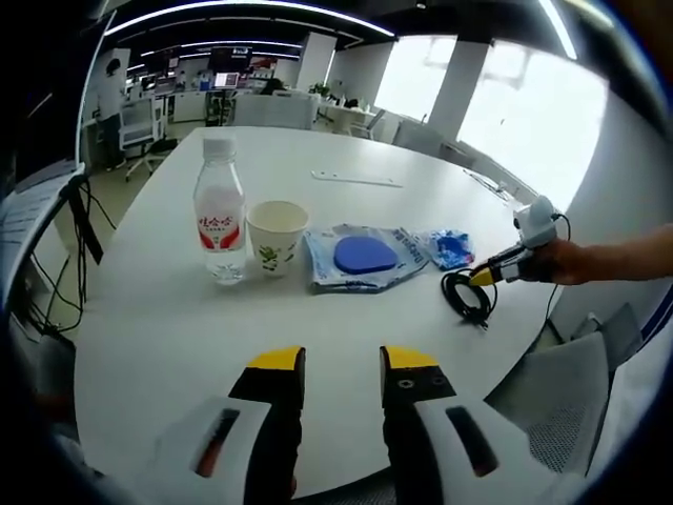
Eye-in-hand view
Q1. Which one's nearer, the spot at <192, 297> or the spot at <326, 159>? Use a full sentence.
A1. The spot at <192, 297> and the spot at <326, 159> differ in depth, and the closer of them is the spot at <192, 297>.

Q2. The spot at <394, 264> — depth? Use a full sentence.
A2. Measured from the camera, the spot at <394, 264> is 13.7 in away.

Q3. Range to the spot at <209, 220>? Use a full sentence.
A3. From where the picture was taken, the spot at <209, 220> is about 7.1 in away.

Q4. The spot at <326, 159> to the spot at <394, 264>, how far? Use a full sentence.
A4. Going straight from the spot at <326, 159> to the spot at <394, 264> covers 19.2 in.

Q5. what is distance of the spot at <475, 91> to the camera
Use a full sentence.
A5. The spot at <475, 91> sits 77.7 in from the camera.

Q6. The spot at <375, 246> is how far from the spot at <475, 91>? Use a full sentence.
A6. In the real scene, the spot at <475, 91> and the spot at <375, 246> are separated by 124.7 in, point to point.

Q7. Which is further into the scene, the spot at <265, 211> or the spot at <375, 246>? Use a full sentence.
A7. Of the spot at <265, 211> and the spot at <375, 246>, the camera is farther from the spot at <375, 246>.

